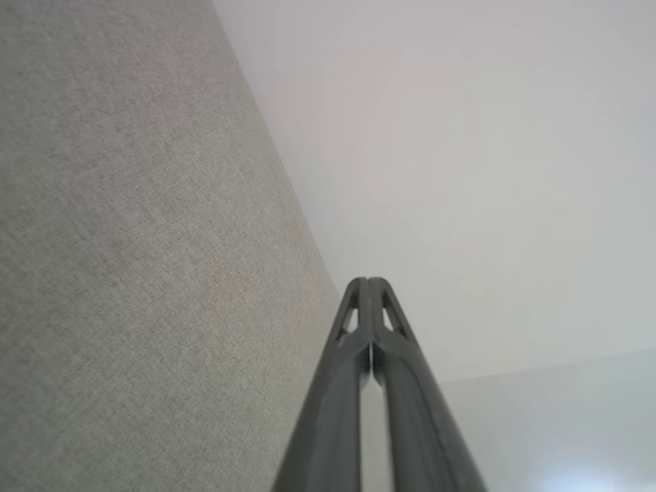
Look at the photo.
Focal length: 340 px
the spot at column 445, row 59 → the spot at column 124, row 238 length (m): 0.48
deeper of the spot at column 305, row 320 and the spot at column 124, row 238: spot at column 305, row 320
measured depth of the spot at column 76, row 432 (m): 0.15
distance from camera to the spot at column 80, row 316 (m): 0.16
